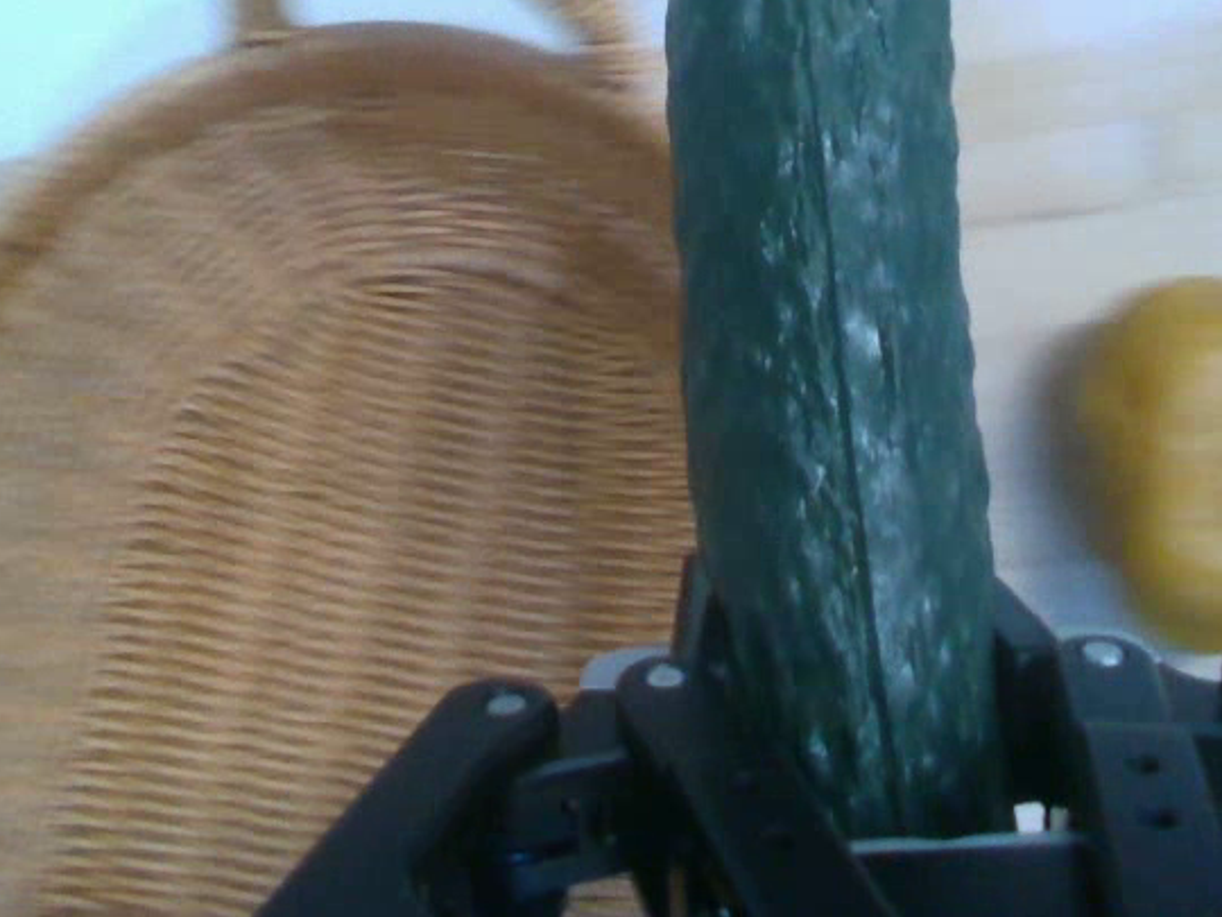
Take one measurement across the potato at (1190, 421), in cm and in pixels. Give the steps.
True size ≈ 9.1 cm
Edges: (1190, 279), (1190, 646)
Size in pixels = 646 − 279 = 367 px
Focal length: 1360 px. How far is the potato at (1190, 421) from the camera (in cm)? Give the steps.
Distance from the camera = focal length × true size ÷ size in pixels = 1360 × 9.1 ÷ 367 = 33.7 cm
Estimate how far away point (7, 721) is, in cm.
38.1
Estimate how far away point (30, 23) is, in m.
0.439
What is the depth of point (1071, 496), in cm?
36.6
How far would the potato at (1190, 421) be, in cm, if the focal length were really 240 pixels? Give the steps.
Distance from the camera = focal length × true size ÷ size in pixels = 240 × 9.1 ÷ 367 = 6.0 cm
